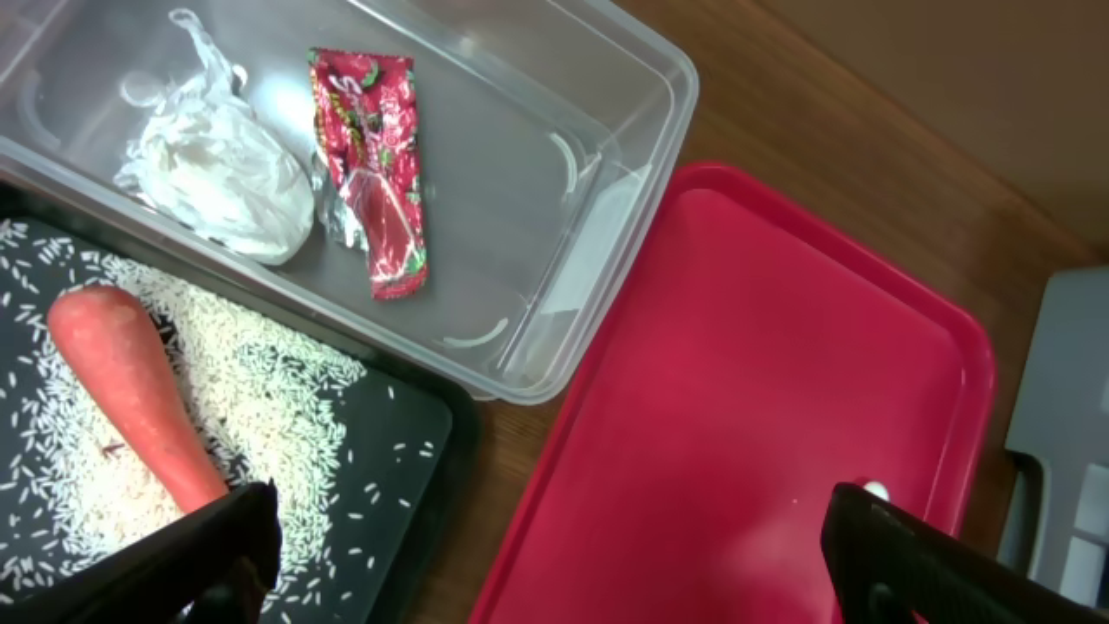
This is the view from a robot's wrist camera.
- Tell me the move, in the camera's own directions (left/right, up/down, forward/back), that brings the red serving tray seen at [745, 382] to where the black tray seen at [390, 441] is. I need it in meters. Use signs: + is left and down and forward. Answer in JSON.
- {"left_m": 0.217, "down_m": 0.024, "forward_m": -0.064}
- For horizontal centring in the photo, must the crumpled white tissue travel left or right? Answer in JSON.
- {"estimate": "right"}
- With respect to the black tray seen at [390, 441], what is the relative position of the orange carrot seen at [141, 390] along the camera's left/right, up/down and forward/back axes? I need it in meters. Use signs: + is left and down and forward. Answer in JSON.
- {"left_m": 0.098, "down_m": -0.035, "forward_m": -0.055}
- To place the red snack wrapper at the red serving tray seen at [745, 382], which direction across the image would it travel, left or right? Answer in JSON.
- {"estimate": "right"}
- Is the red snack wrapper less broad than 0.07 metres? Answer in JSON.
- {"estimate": true}
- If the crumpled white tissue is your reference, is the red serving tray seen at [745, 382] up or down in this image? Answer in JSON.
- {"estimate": "down"}
